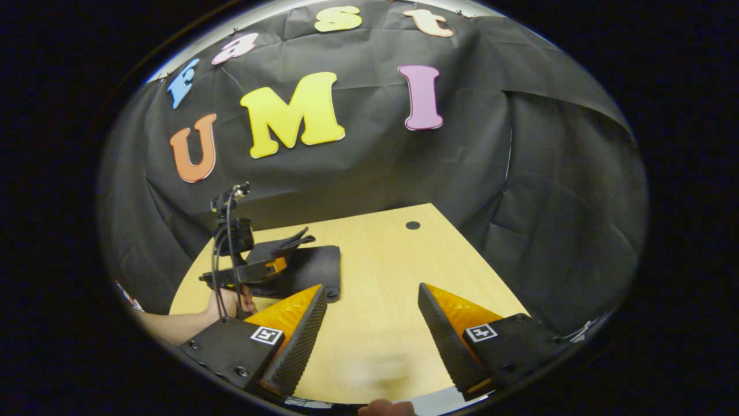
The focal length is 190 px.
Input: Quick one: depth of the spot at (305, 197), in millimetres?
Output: 709 mm.
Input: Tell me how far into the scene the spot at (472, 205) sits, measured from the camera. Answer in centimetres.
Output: 84.0 cm.
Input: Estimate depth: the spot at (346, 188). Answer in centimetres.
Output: 71.9 cm.
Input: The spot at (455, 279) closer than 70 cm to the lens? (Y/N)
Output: Y.
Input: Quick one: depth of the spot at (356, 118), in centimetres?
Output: 59.2 cm.
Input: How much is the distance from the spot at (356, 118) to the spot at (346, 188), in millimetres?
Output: 312 mm.
